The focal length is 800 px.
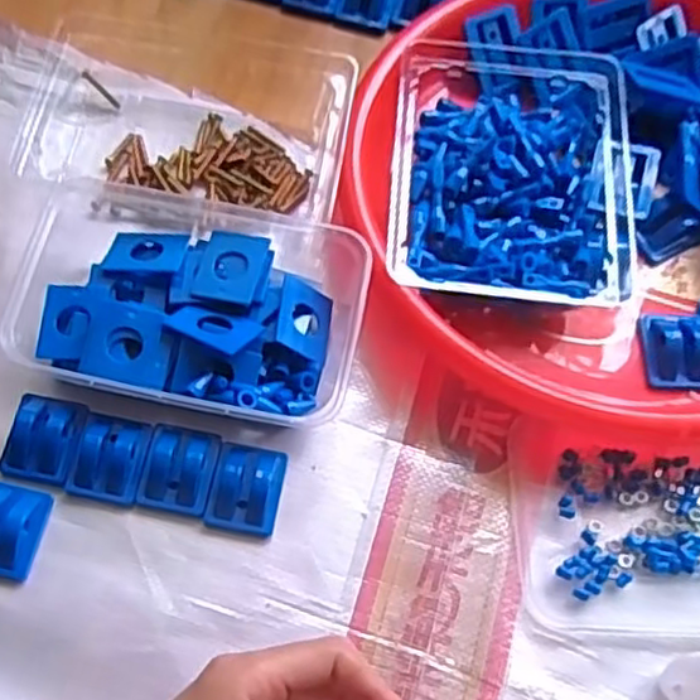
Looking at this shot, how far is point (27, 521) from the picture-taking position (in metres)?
0.348

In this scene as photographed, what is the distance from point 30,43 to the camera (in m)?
0.524

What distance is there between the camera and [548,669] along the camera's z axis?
353 mm

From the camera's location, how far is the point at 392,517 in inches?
15.13

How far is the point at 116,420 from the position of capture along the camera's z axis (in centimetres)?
39.0

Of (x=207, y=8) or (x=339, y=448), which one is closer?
(x=339, y=448)

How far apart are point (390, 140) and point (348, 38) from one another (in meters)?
0.121

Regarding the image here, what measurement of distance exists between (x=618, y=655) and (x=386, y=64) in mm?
339

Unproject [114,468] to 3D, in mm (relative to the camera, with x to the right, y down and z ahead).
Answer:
(-114, 58, 370)

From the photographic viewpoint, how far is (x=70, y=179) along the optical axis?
46.9 centimetres

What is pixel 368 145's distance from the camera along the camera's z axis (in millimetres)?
468

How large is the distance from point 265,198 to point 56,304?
0.452 feet

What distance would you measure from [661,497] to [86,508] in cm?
28.2

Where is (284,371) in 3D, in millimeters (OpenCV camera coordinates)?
(-35, 15, 409)

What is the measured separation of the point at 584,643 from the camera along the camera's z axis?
1.189 ft

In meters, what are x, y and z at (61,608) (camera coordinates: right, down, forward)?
(-0.133, 0.118, 0.337)

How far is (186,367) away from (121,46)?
251 millimetres

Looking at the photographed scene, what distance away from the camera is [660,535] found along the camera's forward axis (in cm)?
38.9

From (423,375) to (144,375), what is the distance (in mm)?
145
